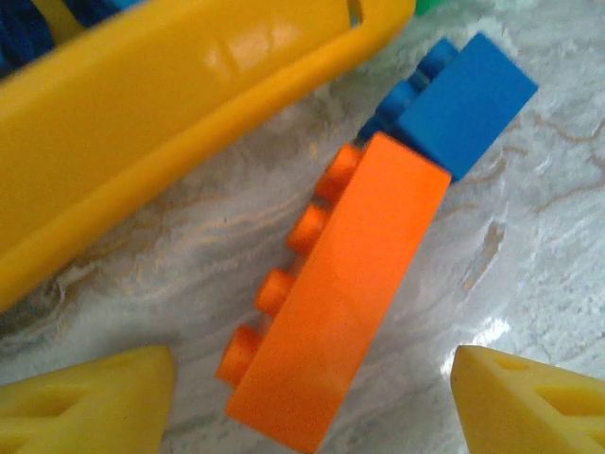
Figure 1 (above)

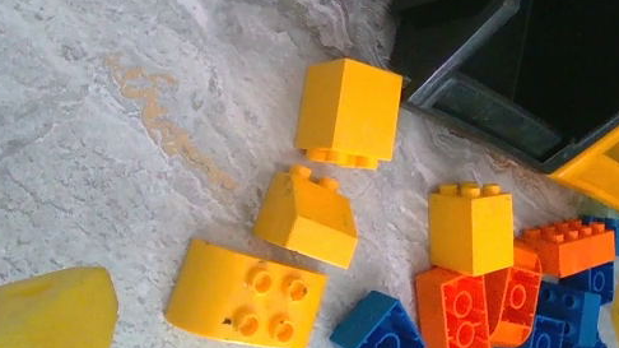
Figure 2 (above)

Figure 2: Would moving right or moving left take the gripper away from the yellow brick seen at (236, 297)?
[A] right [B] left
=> [A] right
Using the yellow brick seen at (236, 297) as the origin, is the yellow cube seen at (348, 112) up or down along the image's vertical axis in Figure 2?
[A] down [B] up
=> [B] up
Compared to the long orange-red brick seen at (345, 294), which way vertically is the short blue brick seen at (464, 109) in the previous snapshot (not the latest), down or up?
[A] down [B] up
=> [B] up
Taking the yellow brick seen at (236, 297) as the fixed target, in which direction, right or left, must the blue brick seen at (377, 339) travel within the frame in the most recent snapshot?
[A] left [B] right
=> [A] left
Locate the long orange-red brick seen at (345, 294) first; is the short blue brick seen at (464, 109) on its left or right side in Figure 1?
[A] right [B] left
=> [A] right
